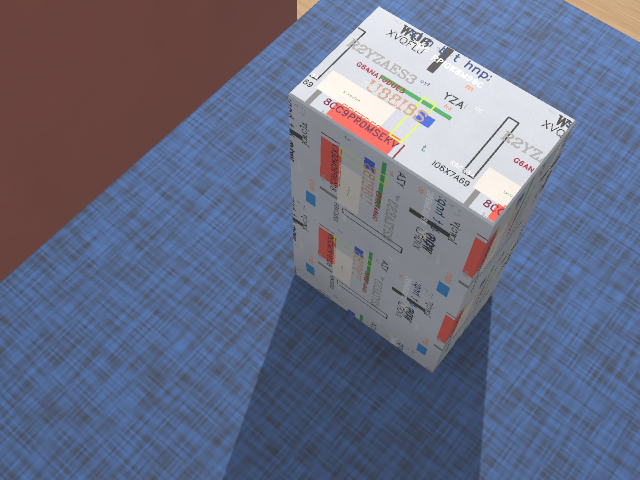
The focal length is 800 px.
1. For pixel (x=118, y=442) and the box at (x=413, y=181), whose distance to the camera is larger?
I think pixel (x=118, y=442).
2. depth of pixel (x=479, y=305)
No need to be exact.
Maybe 17 inches.
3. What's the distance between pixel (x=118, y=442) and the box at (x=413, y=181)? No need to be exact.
It comes to 9 inches.
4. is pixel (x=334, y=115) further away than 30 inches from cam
no
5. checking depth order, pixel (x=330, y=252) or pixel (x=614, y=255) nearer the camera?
Pixel (x=330, y=252) is closer.
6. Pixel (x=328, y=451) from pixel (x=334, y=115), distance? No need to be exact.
Just about 7 inches.
